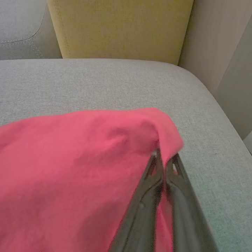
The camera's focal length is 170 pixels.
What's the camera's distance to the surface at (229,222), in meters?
about 0.147 meters
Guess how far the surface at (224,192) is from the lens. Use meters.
about 0.169 meters
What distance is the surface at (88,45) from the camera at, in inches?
about 16.6 inches
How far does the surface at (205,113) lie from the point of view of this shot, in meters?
about 0.261 meters
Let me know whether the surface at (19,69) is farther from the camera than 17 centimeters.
yes
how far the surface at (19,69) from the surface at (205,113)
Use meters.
about 0.301 meters
